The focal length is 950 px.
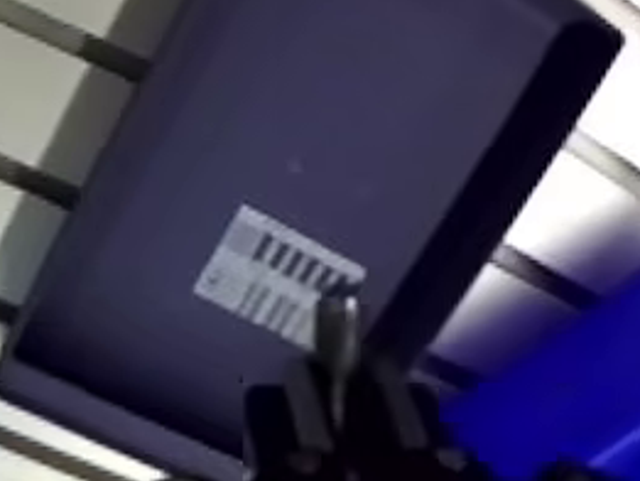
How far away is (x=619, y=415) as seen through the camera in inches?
11.78

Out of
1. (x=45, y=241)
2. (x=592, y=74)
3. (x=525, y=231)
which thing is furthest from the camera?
(x=525, y=231)

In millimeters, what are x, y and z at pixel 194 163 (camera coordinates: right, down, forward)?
(-41, -25, 307)

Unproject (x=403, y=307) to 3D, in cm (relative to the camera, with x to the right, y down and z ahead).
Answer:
(2.9, 2.3, 33.1)

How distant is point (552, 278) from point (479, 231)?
58mm

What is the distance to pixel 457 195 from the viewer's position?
0.325 m

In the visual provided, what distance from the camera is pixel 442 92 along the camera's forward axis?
0.311 meters

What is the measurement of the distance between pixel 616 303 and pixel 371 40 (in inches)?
5.47

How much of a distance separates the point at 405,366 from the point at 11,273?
142 mm

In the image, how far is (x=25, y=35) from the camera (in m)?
0.290

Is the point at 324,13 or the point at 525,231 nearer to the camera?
the point at 324,13

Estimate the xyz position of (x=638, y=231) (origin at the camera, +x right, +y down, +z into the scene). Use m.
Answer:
(0.124, -0.005, 0.350)

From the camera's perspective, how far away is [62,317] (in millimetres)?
318

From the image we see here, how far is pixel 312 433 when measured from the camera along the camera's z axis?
0.149m

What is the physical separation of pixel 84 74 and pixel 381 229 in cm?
11.3

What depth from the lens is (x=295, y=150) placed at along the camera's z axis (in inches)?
12.24

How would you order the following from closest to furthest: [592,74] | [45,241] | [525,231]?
1. [592,74]
2. [45,241]
3. [525,231]

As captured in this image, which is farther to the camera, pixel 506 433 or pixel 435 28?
pixel 506 433

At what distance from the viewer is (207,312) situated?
327 mm

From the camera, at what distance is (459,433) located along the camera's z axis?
1.127 feet

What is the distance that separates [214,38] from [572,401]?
173 mm

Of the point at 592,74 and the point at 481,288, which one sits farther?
the point at 481,288

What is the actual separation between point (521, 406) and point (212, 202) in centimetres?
13.4
